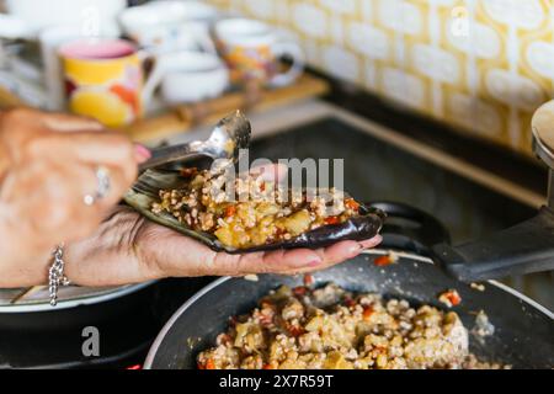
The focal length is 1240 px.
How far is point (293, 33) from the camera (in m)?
1.252
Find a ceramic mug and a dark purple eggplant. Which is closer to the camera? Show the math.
Ceramic mug: at (256, 52), depth ≈ 120.3 cm
Dark purple eggplant: at (304, 240), depth ≈ 80.6 cm
Compare the depths: 80.6 < 120.3
Closer: dark purple eggplant
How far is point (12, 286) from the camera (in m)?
0.884
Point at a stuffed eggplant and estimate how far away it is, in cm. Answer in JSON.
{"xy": [249, 212], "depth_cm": 83.0}
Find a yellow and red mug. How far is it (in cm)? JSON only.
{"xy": [104, 80], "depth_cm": 113.3}
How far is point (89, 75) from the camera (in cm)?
113.0
